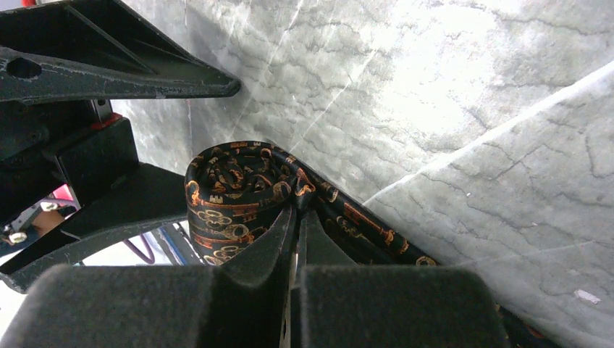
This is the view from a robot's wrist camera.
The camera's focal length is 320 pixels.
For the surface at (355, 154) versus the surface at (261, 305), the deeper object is the surface at (355, 154).
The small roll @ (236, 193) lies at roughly 13.9 cm from the camera.
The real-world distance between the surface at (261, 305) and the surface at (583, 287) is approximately 8.6 cm.
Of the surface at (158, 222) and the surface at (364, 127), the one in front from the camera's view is the surface at (364, 127).
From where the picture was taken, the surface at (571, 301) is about 8.4 cm away.
